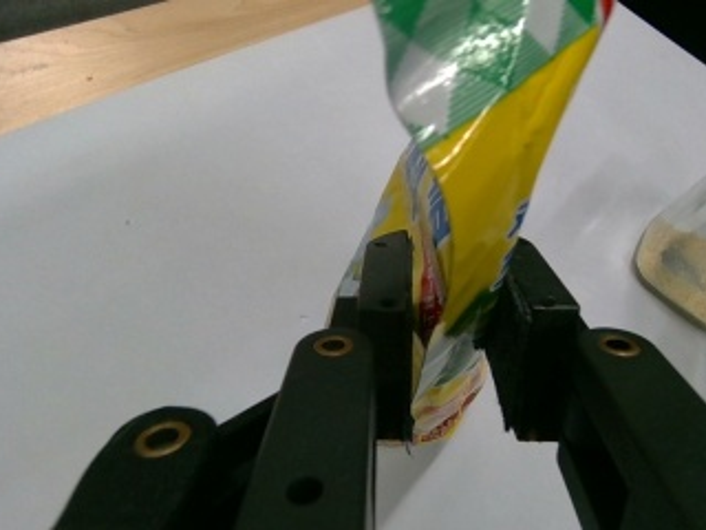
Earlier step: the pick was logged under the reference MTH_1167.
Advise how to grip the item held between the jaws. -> Gently, without crushing or tearing it
The point at column 464, row 80 or the point at column 248, row 62, which one's closer? -> point at column 464, row 80
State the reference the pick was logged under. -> MTH_1167
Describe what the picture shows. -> A robotic gripper holds a shiny, colourful plastic package above a white surface, with part of a clear item holding something tan at the right edge.
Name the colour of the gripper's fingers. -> Black
